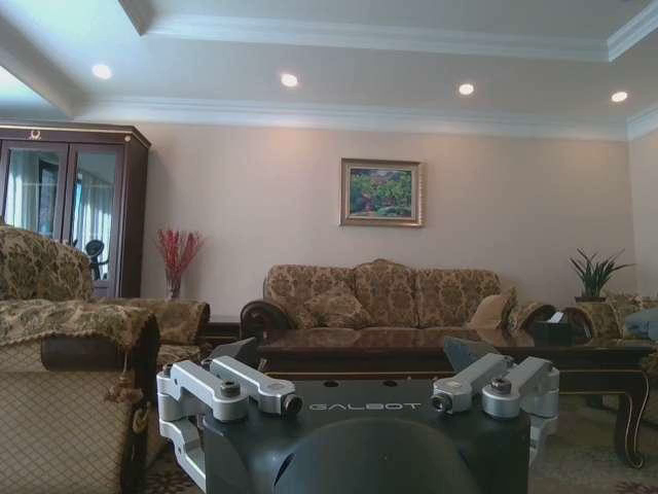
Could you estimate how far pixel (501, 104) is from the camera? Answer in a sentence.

Judging by eye, pixel (501, 104) is 379 cm from the camera.

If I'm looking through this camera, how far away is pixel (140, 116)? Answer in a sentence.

Seen from the camera, pixel (140, 116) lies at a depth of 372 cm.

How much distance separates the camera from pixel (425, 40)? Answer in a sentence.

The image puts pixel (425, 40) at a depth of 294 cm.

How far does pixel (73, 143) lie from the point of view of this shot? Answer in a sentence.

The camera sees pixel (73, 143) at a depth of 325 cm.

